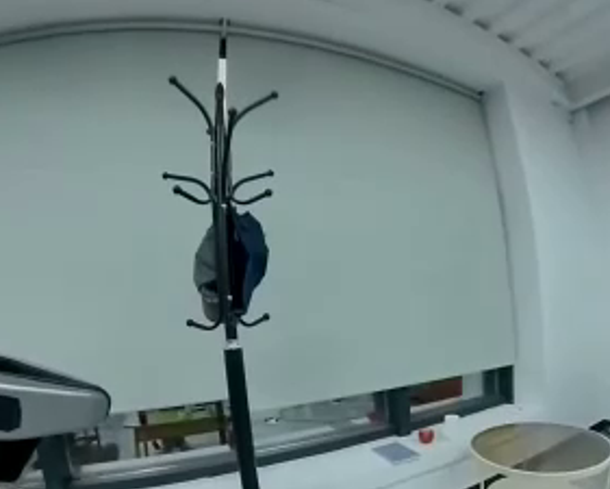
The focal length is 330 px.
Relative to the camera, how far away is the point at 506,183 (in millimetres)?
1994

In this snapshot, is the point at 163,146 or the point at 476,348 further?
the point at 476,348

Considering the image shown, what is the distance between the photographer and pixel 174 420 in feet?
4.36

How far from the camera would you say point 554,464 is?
76.9 cm

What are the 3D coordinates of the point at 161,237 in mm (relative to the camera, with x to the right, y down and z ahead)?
(-584, -45, 1334)

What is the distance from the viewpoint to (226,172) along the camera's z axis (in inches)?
36.10

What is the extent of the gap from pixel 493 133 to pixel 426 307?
1.39 metres

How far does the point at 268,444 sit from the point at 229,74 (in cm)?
182.0

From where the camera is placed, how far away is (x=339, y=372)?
1.38 meters

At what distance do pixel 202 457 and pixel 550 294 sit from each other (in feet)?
7.15

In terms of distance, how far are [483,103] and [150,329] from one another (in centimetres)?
250.6

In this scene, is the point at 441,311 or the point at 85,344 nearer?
the point at 85,344

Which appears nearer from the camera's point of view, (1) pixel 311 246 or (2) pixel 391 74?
(1) pixel 311 246

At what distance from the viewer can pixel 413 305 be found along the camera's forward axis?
159.2 cm

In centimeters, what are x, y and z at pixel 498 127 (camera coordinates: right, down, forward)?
(127.6, -87.0, 208.7)

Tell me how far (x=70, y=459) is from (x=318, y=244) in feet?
4.90

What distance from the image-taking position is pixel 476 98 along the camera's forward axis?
86.79 inches

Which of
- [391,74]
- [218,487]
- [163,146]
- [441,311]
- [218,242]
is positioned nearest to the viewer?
[218,242]

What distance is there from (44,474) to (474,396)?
8.161 ft

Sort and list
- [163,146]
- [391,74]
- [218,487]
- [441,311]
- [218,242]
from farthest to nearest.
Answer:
[391,74]
[441,311]
[163,146]
[218,487]
[218,242]

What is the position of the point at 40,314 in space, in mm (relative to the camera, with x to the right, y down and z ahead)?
(-1050, 201, 1106)

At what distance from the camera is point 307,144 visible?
1.65m

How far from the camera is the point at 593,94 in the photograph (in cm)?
210.2
